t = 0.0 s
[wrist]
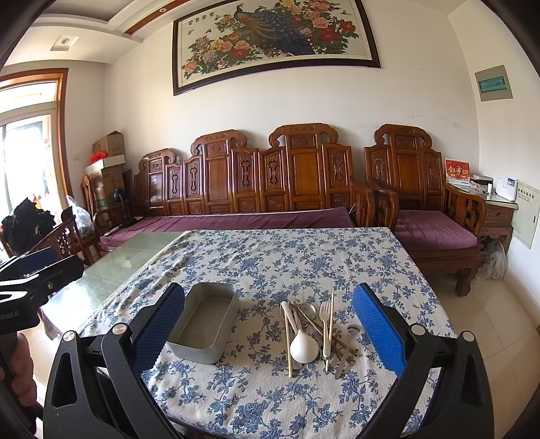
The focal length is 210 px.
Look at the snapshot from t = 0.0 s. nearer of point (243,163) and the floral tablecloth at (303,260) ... the floral tablecloth at (303,260)
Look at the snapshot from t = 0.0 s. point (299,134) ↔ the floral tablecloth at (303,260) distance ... 111.3 cm
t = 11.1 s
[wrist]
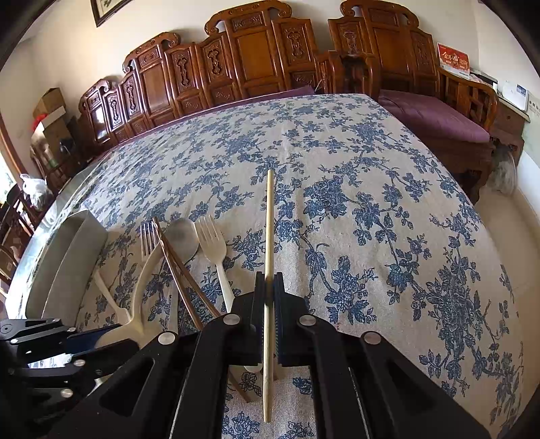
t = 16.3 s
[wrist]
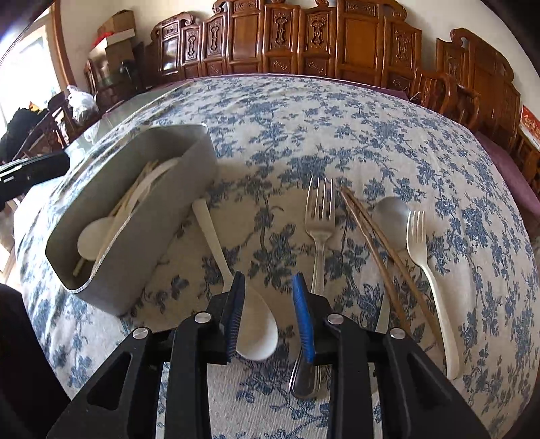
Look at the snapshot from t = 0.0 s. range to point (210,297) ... 52.8 cm
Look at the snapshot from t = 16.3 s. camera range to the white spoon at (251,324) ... 12.5 cm
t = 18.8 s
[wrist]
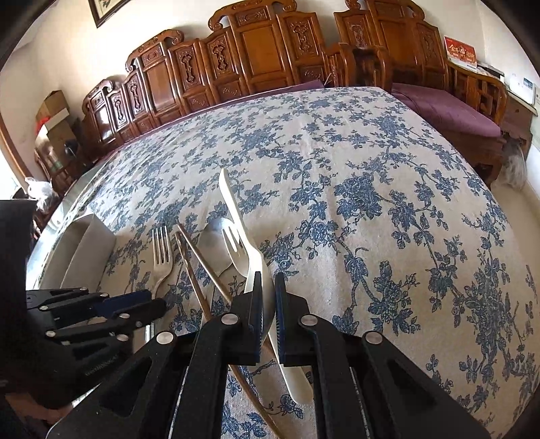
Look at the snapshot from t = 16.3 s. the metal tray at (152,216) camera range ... 14.6 cm
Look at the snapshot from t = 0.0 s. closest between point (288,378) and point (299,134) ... point (288,378)
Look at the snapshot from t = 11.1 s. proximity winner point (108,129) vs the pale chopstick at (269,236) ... the pale chopstick at (269,236)
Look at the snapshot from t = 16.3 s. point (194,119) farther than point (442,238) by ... 18.0 cm
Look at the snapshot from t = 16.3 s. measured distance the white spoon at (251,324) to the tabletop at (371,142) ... 27.9 cm
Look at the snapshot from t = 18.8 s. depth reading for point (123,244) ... 24.2 cm
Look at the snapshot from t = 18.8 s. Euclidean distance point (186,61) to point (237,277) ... 139.4 cm
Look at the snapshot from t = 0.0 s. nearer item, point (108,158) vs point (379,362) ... point (379,362)
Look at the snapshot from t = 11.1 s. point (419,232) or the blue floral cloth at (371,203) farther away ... the blue floral cloth at (371,203)
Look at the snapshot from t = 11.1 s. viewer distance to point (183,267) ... 19.0 cm
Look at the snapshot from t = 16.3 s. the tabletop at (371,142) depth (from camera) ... 25.7 cm
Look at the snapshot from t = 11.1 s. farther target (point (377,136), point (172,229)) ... point (377,136)
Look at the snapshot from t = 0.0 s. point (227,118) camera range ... 154.3 cm
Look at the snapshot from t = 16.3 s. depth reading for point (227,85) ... 49.0 cm
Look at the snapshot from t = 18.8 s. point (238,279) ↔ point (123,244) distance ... 19.7 cm
